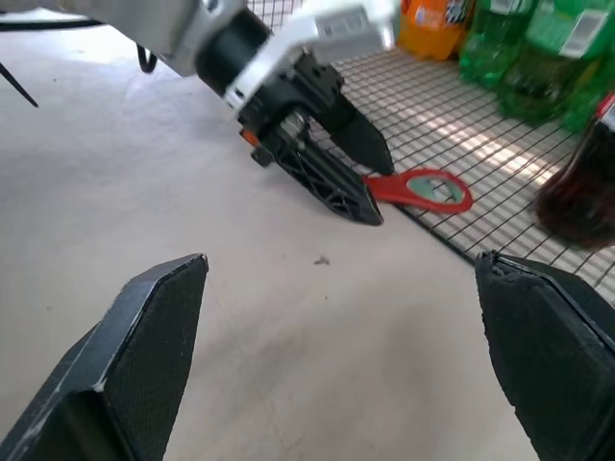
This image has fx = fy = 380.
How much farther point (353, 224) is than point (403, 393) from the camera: 0.07 m.
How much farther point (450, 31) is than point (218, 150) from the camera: 0.11 m.
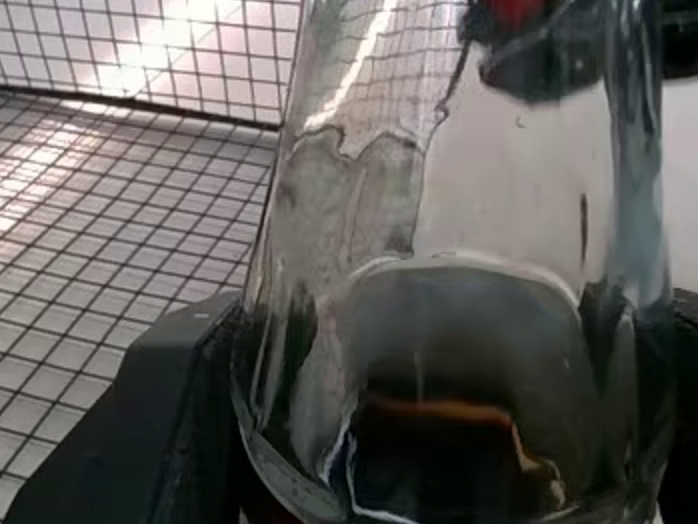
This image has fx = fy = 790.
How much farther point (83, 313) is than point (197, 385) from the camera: 0.17 m.
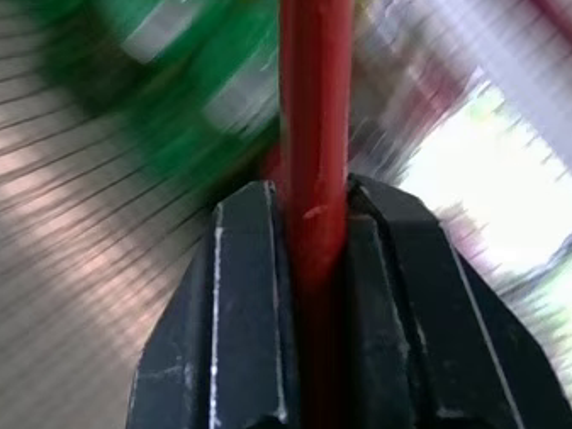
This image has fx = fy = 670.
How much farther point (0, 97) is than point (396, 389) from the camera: 0.25 m.
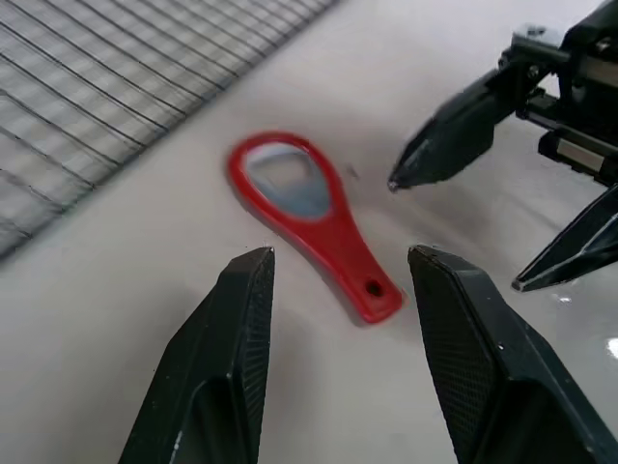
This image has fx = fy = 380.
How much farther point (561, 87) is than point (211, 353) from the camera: 0.08 m.
